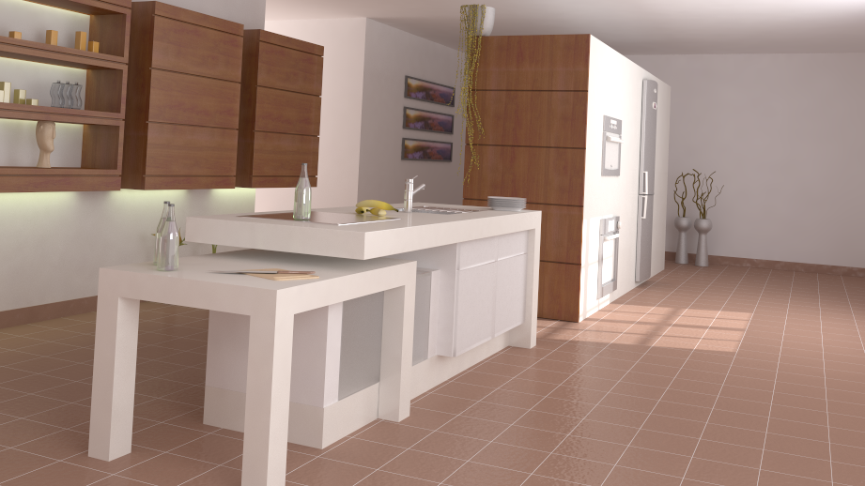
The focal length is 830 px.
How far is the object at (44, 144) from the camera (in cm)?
472.3
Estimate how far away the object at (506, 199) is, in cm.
487.4
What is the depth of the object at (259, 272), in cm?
289.6
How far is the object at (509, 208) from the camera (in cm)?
487.2
